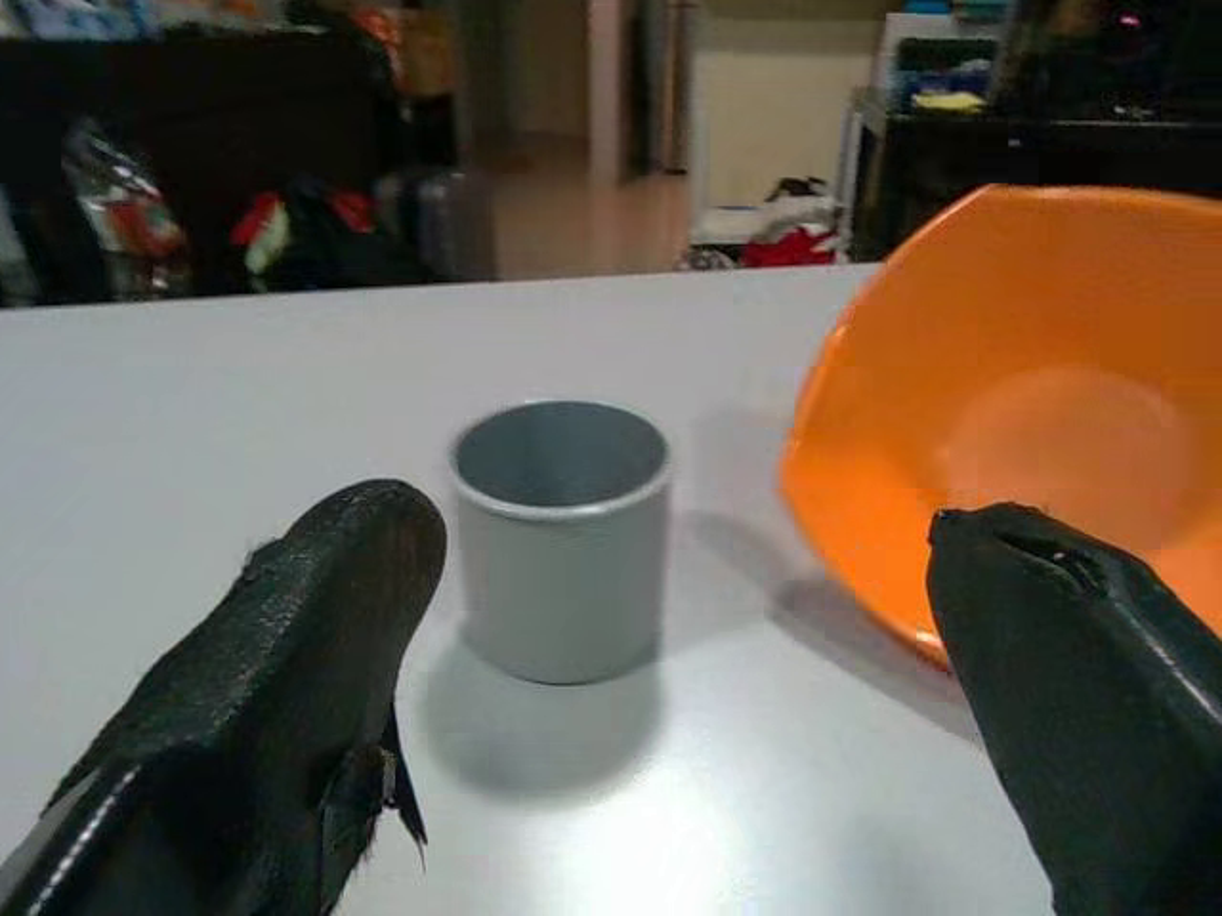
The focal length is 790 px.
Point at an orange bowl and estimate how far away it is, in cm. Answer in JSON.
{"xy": [1028, 357], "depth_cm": 32.6}
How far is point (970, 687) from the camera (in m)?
0.089
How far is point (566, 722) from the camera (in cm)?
26.8
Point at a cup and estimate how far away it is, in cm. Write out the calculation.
Pixel: (562, 481)
Opposite edges: (560, 401), (560, 682)
Size in the image = 682 - 401 = 281 px
True size: about 10.4 cm
Depth = focal length * true size / size in the image = 790 * 10.4 / 281 = 29.2 cm
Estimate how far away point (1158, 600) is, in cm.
7.0
